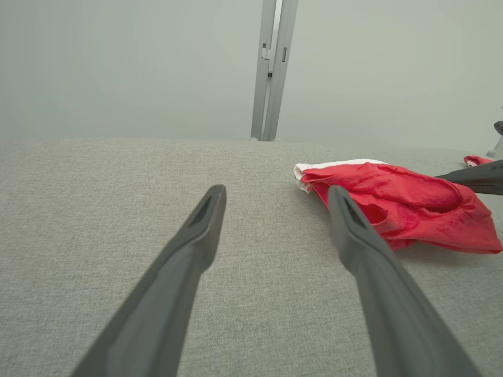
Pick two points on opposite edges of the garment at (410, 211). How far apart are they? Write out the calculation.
Actual size ≈ 20.6 cm
Endpoints: (298, 179), (497, 237)
Apparent size = sqrt((497 - 298)^2 + (237 - 179)^2) = 207 px
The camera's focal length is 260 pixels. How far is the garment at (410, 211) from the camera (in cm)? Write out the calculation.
Distance = focal length * actual size / apparent size = 260 * 20.6 / 207 = 25.9 cm
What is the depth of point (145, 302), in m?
0.058
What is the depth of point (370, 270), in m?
0.075
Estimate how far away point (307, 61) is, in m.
0.693
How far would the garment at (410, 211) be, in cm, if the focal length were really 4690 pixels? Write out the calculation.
Distance = focal length * actual size / apparent size = 4690 * 20.6 / 207 = 466.7 cm
